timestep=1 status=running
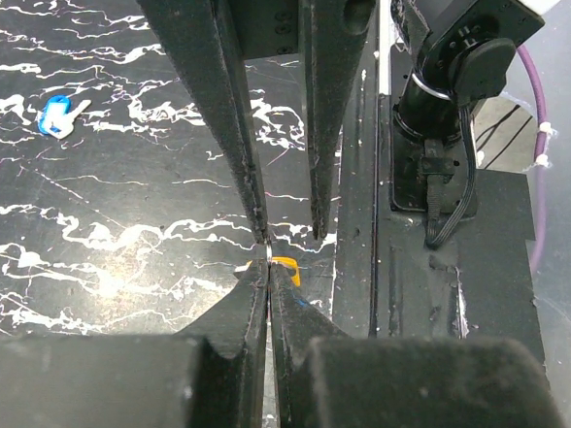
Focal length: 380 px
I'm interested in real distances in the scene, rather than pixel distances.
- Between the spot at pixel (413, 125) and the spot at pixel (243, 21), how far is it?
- The vector from the spot at pixel (243, 21) to the spot at pixel (413, 125) has a length of 269 mm.
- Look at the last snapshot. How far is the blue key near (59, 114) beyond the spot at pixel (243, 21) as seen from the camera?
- With the spot at pixel (243, 21) set to zero depth, the blue key near (59, 114) sits at 272 mm.
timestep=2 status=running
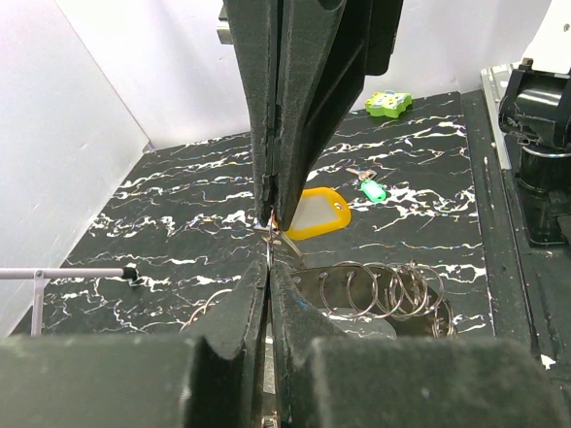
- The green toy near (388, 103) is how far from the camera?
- In camera coordinates, the green toy near (388, 103) has a depth of 669 mm.
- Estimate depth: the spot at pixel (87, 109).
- The spot at pixel (87, 109) sits 790 mm from the camera.
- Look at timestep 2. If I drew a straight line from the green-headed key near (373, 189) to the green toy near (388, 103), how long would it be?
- The Euclidean distance from the green-headed key near (373, 189) to the green toy near (388, 103) measures 204 mm.
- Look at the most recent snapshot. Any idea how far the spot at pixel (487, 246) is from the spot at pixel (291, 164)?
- The 3D distance between the spot at pixel (487, 246) and the spot at pixel (291, 164) comes to 380 mm.
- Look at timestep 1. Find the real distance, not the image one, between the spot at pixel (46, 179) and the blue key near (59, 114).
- The straight-line distance between the spot at pixel (46, 179) and the blue key near (59, 114) is 77 mm.
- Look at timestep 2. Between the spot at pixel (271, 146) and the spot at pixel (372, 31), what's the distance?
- The vector from the spot at pixel (271, 146) to the spot at pixel (372, 31) has a length of 65 mm.
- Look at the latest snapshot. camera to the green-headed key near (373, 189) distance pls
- Relative to the camera, the green-headed key near (373, 189) sits at a depth of 551 mm.
